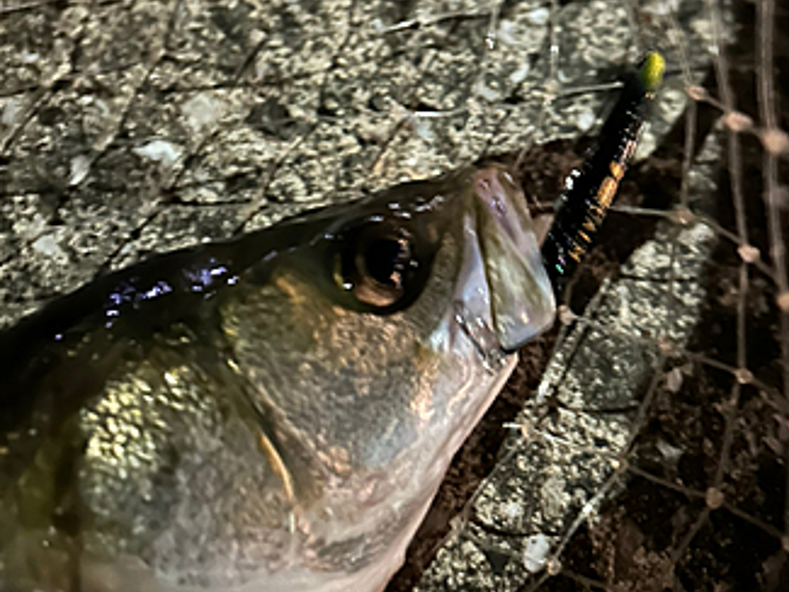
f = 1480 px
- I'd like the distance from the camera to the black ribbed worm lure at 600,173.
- 28.9 centimetres
